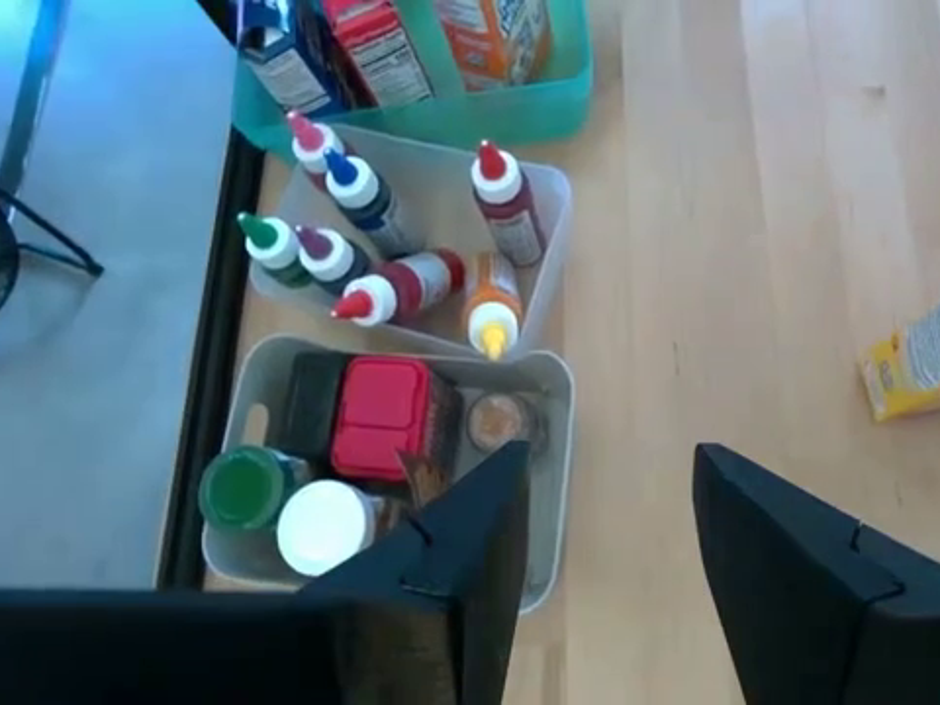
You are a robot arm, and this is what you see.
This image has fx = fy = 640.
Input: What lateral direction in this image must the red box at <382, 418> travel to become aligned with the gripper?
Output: right
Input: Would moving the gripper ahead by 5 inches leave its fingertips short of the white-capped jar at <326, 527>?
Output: yep
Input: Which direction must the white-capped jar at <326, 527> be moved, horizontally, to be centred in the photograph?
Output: right
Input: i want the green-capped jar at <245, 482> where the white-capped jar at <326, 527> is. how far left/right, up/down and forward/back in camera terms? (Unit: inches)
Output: right by 1.8 inches, then down by 0.7 inches, then back by 0.5 inches
